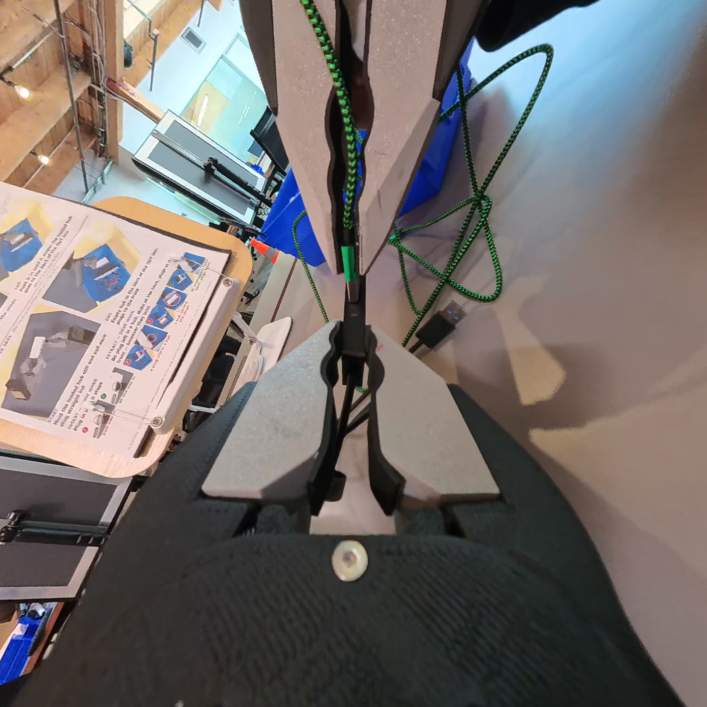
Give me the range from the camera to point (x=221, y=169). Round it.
34 in

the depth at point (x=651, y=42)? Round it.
7 in

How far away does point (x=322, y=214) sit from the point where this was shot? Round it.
5 in

